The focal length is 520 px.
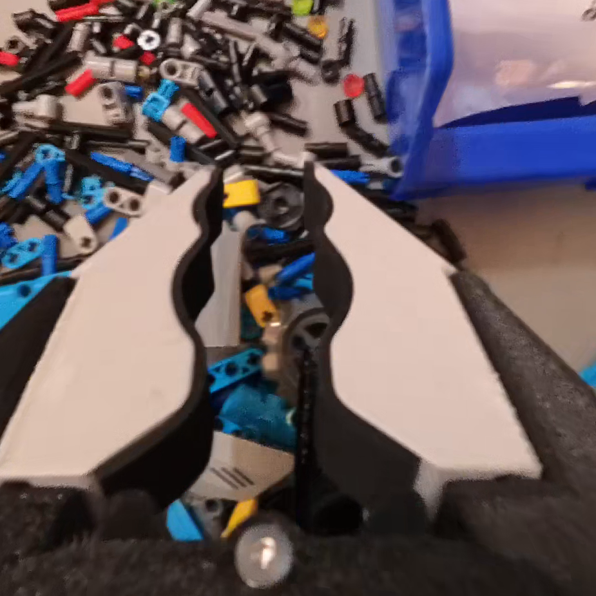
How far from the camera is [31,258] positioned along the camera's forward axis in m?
0.183

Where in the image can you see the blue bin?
(409, 6)

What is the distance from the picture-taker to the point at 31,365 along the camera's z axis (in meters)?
0.077

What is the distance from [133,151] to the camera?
0.590 feet

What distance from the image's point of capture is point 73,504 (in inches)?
2.51

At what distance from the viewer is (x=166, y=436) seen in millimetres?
70

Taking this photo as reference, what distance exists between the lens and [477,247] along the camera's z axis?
0.630 ft

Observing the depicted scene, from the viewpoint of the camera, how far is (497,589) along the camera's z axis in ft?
0.180

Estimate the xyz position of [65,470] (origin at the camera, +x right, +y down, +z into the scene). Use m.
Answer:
(-0.029, 0.020, 0.066)

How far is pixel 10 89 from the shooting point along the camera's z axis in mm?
175

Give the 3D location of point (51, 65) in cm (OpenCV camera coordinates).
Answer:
(-9.2, -8.8, 17.7)
